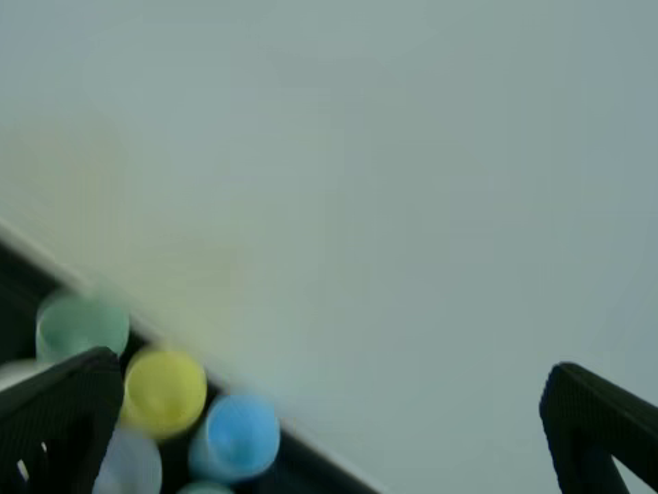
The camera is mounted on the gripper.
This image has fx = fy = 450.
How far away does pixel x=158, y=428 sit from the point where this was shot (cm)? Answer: 41.3 centimetres.
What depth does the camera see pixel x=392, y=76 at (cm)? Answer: 38.5 centimetres.
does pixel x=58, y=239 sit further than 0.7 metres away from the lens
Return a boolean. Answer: False
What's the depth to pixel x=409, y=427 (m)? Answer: 0.483 metres.
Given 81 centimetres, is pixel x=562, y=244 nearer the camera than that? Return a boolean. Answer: True
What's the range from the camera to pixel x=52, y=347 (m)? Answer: 0.398 metres.
